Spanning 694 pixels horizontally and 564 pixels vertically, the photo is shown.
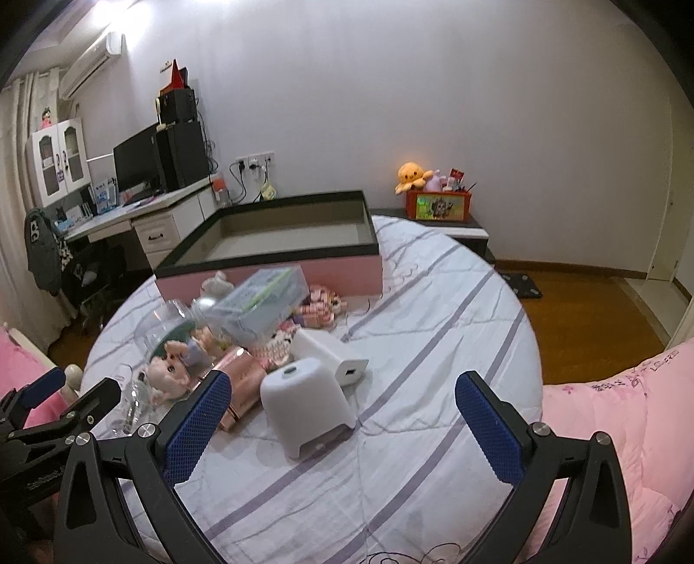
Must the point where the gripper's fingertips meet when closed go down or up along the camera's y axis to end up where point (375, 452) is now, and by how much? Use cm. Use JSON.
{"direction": "down", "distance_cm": 6.4}

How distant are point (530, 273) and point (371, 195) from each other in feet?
4.063

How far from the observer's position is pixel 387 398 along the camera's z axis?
186 millimetres

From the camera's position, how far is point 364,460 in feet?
0.485

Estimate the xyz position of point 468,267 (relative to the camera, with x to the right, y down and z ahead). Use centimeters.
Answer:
(16.6, -3.9, 32.3)

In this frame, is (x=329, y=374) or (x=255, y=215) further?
(x=255, y=215)

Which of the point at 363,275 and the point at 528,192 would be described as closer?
the point at 363,275

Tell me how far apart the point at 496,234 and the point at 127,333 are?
1821 millimetres

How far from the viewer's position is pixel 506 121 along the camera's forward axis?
41.88 inches

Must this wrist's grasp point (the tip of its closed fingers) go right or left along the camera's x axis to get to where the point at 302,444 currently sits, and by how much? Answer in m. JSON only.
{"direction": "left", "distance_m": 0.028}

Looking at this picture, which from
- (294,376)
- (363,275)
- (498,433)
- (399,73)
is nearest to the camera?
(498,433)

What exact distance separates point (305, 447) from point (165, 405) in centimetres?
13.3

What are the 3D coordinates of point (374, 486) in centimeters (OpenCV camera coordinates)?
(2.0, 11.4, 13.2)

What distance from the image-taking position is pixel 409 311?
26.5cm

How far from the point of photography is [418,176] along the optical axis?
1197 millimetres

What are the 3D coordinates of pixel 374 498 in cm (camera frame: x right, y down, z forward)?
(1.9, 11.9, 12.6)

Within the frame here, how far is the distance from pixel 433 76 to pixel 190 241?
57.25 inches

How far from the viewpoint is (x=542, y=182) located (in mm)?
1224

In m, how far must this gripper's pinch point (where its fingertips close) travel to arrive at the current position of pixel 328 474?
0.076

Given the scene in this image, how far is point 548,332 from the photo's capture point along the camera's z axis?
1.112m

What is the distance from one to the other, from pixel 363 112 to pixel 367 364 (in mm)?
1421

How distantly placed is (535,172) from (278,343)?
1.788m

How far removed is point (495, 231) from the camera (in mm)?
1474

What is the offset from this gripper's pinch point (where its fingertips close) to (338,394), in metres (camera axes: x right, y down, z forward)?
(-0.003, 0.024, 0.032)

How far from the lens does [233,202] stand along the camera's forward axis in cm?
152.4

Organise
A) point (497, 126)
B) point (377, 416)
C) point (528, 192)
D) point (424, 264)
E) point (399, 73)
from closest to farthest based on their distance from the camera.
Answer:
1. point (377, 416)
2. point (424, 264)
3. point (399, 73)
4. point (497, 126)
5. point (528, 192)

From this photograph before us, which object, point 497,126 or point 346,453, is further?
point 497,126
